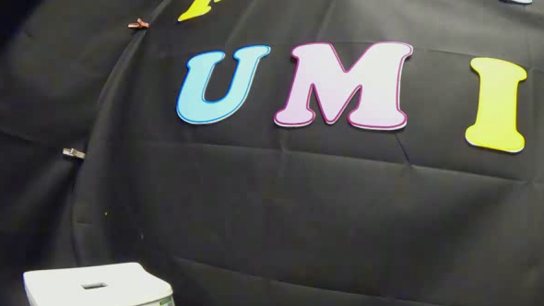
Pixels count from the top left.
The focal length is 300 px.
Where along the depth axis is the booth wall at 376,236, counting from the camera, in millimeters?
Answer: That's 666 mm.
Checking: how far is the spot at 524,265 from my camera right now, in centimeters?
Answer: The camera is 49.1 cm from the spot at 524,265.
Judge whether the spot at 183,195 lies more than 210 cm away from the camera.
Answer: no
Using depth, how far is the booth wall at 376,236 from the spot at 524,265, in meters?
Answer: About 0.397 m, straight-line.
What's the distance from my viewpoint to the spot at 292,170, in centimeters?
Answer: 81.2 cm, roughly.
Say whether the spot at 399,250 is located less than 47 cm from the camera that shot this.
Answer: no
